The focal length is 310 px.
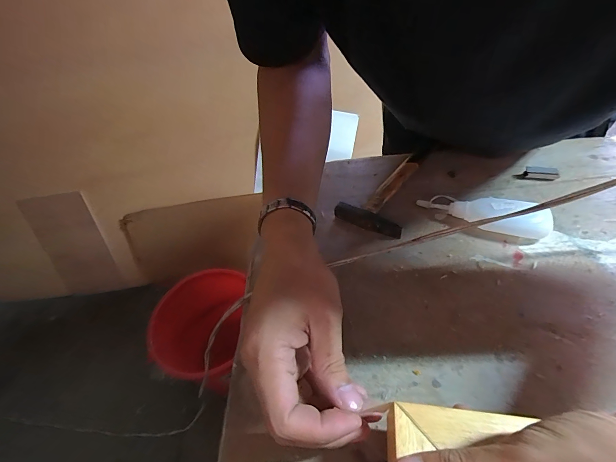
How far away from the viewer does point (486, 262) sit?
29.7 cm

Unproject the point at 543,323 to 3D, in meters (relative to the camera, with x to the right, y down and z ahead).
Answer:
(0.188, 0.074, 0.248)

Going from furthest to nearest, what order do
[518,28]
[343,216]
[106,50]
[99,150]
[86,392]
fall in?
[86,392], [99,150], [106,50], [343,216], [518,28]

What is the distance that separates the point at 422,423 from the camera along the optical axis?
16.6cm

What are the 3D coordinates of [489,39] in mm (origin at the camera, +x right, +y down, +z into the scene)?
(138, -145, 236)

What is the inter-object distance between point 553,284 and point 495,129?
0.153m

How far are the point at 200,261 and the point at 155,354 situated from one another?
0.350 m

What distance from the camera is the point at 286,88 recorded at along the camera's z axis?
1.051ft

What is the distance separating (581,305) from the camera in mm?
254

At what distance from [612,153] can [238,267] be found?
3.482ft

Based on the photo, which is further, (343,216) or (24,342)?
(24,342)

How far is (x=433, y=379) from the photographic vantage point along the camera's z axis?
22.7 cm

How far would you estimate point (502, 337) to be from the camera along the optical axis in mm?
245

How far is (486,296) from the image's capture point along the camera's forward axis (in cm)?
27.1

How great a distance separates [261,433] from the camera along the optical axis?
21.6cm

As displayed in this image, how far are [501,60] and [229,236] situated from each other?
1052 millimetres

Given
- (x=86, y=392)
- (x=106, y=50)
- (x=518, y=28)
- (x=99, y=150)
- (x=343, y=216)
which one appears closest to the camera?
(x=518, y=28)

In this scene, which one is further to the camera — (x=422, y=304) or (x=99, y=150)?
(x=99, y=150)

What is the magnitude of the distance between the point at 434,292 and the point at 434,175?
177mm

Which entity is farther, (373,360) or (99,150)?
(99,150)

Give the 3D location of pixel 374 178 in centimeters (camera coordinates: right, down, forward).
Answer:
(8.7, -6.8, 40.3)

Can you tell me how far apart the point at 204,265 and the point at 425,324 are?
3.247 ft

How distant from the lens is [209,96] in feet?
3.575
